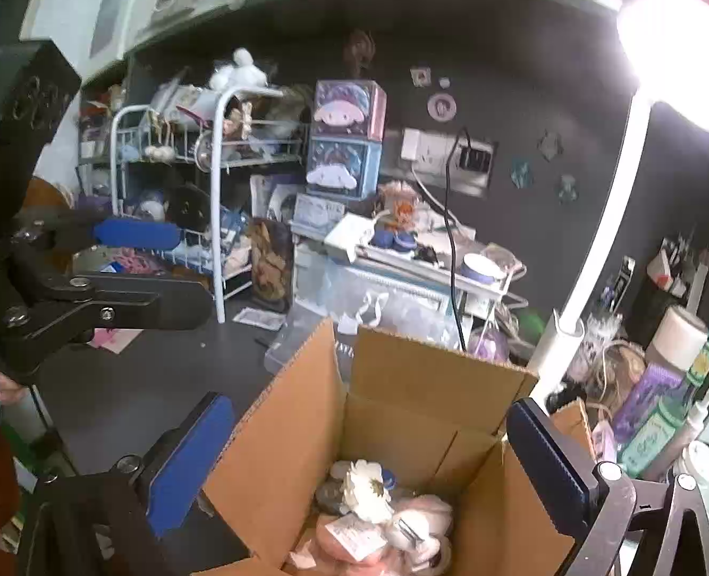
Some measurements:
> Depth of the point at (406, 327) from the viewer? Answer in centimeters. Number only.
40.0
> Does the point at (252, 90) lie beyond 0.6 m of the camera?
No.
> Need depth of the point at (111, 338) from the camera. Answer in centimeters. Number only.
41.3
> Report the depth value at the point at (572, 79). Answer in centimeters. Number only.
35.9
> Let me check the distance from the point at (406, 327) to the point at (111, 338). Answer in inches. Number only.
17.9
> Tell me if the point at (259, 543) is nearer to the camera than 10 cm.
No.
